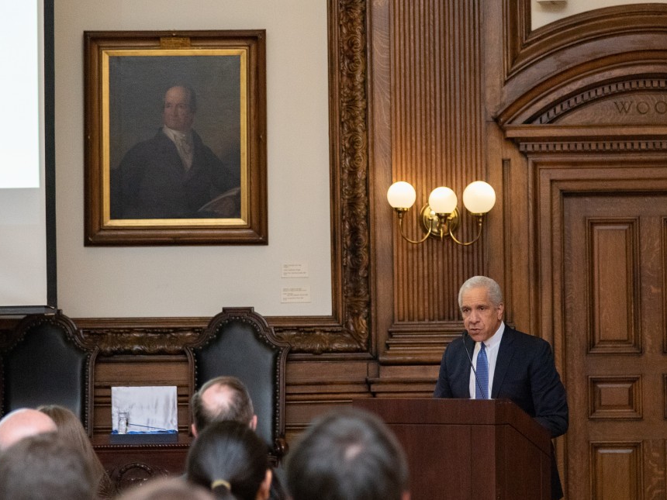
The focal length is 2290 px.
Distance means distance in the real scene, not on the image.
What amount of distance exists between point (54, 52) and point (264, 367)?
2314 millimetres

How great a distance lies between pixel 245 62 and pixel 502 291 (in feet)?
7.17

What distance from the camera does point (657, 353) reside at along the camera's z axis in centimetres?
1409

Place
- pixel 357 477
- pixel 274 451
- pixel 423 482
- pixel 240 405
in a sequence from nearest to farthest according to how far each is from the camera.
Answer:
pixel 357 477, pixel 240 405, pixel 423 482, pixel 274 451

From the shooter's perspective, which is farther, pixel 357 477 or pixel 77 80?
pixel 77 80

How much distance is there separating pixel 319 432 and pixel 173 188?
34.4 ft

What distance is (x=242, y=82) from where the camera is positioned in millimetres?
14406

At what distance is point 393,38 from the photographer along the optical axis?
14125 mm

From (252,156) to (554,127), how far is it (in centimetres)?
190

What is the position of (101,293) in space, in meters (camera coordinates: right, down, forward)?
(-1.46, 0.27, 14.37)

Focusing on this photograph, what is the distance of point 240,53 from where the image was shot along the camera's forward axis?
14406 millimetres

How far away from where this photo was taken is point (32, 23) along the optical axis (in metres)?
13.2

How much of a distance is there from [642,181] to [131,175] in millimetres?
3183

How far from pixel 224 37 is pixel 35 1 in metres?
1.57

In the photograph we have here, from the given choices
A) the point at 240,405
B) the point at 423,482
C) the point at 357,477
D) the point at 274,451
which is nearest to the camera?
the point at 357,477

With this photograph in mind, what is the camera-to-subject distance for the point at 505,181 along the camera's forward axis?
1414 centimetres

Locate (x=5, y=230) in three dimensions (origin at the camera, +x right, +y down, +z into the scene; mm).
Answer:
(-1884, -111, 13156)

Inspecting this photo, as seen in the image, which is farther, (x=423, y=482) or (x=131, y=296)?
(x=131, y=296)

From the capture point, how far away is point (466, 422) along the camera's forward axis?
27.2 ft

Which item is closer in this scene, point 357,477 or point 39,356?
point 357,477

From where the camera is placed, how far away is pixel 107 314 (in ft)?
47.1

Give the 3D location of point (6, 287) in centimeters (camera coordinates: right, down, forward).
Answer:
(-188, 22, 1314)

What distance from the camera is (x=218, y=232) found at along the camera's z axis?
1428 centimetres
